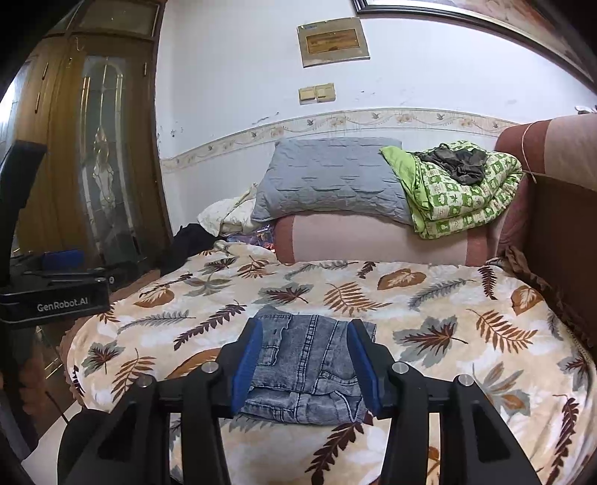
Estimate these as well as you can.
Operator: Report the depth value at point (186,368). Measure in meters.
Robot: Around 0.363 m
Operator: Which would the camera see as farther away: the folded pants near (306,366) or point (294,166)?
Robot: Point (294,166)
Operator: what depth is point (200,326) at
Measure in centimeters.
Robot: Around 49.7 cm
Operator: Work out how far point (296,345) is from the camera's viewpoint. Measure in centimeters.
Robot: Around 34.7 cm
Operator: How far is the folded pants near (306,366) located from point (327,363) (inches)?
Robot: Around 1.2 in
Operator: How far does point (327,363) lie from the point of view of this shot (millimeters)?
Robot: Around 323 mm
